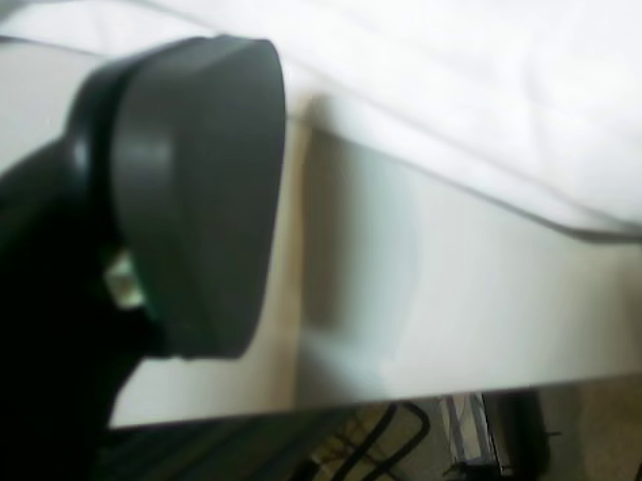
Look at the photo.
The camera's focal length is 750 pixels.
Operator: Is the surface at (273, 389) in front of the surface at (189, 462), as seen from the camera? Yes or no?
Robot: yes
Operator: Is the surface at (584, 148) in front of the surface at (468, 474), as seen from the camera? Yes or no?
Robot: yes
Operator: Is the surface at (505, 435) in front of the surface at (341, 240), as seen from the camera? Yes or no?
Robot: no
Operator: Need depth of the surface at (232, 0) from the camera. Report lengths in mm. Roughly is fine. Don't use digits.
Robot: one hundred forty-six millimetres
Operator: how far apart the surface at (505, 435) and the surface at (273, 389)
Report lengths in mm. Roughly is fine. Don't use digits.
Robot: seven hundred fifty-three millimetres
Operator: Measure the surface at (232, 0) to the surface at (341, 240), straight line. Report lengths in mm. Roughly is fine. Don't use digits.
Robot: fifty-one millimetres
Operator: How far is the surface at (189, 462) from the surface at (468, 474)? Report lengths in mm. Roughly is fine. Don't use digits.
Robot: five hundred seven millimetres
